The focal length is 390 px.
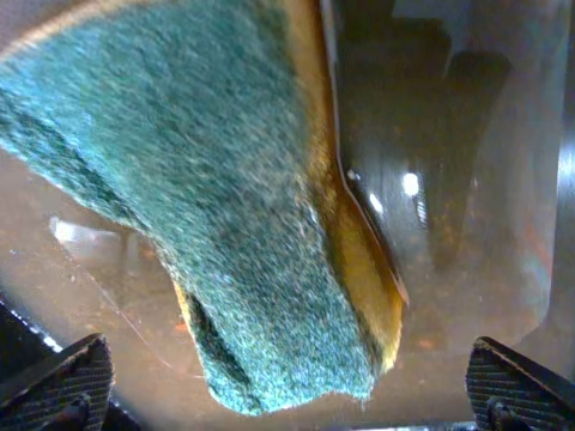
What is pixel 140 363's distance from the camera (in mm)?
141

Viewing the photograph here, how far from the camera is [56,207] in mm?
98

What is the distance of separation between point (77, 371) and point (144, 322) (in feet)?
0.15

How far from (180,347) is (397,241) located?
0.08 metres

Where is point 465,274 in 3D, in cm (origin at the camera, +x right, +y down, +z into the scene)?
(4.7, 1.6, 10.2)

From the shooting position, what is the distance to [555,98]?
0.07 m

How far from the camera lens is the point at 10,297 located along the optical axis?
121 millimetres

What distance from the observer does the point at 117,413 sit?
16.0cm

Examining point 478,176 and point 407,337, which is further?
point 407,337

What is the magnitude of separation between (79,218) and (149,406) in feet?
0.33

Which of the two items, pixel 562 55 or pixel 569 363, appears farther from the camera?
pixel 569 363

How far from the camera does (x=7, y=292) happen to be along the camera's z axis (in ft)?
0.40

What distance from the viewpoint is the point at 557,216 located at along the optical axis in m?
0.09

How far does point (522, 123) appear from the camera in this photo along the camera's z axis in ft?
0.25

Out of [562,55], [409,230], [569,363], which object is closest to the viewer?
[562,55]

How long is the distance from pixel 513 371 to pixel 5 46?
11.8 cm

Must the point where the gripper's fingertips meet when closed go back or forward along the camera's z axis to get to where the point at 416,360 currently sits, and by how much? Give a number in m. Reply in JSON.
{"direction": "forward", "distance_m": 0.033}

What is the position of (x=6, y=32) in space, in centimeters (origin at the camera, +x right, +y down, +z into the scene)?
(-5.3, -3.5, 7.3)

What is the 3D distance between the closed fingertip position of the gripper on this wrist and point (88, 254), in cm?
6.2

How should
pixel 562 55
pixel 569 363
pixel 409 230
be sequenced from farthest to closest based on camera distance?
pixel 569 363
pixel 409 230
pixel 562 55

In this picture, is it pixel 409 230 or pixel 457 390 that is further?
pixel 457 390

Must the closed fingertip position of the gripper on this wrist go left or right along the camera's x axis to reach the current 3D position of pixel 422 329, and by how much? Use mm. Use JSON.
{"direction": "right", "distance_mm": 41}

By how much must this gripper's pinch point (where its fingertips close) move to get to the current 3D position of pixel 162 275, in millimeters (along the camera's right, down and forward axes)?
(-36, -17, 16)

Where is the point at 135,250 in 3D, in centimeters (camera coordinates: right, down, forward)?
(-4.1, 1.0, 10.6)

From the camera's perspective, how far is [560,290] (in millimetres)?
103

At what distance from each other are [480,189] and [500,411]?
47mm

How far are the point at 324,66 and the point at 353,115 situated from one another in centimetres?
1.2
